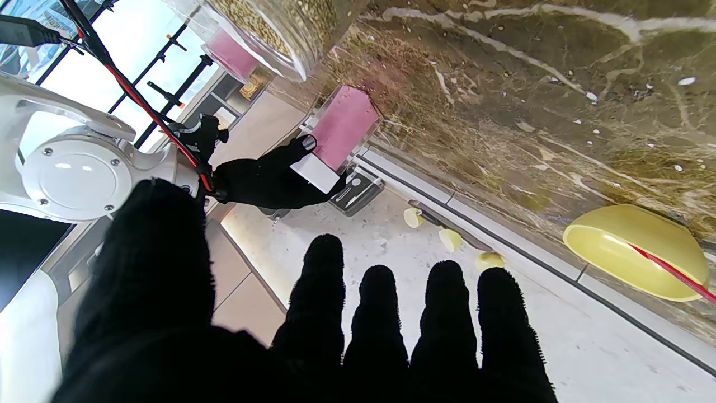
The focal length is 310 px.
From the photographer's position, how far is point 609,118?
0.178 m

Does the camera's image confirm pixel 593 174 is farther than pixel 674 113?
Yes

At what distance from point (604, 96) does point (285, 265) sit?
1.925ft

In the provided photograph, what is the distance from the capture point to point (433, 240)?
552mm

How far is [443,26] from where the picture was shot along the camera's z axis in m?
0.198

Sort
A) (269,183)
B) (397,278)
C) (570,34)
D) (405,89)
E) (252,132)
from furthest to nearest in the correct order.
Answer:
(252,132), (397,278), (269,183), (405,89), (570,34)

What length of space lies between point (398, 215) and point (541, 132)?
385mm

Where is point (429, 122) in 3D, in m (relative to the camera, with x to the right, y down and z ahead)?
(0.075, -0.092, 0.336)

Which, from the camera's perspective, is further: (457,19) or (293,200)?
(293,200)

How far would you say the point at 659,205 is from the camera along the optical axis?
0.708ft

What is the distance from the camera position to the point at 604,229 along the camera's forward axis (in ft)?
0.735

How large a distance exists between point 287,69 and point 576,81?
0.554 ft

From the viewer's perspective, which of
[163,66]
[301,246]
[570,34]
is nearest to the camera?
[570,34]

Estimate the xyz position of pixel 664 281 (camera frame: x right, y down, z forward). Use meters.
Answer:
(0.240, 0.060, 0.239)

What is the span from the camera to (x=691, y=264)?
0.195 meters

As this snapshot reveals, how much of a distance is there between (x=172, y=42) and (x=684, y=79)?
243.9cm

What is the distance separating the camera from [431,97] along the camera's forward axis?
288mm

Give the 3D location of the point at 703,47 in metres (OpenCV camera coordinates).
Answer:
(0.134, -0.062, 0.116)

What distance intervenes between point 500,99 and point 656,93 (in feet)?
0.312

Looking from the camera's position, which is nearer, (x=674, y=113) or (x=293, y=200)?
(x=674, y=113)

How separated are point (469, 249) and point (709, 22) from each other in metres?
0.444

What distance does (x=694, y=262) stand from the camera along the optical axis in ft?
0.642

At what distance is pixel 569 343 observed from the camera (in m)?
0.412
